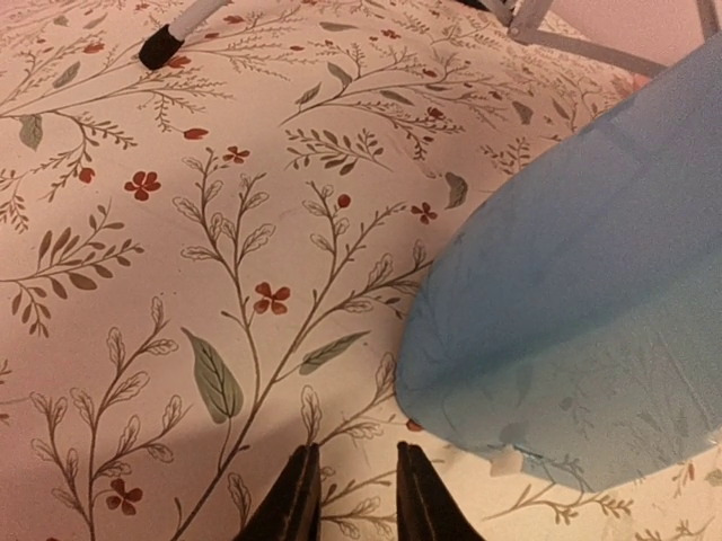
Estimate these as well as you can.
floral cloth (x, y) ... column 169, row 282
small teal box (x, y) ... Not visible
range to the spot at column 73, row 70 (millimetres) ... 178
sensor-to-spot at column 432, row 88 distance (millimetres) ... 244
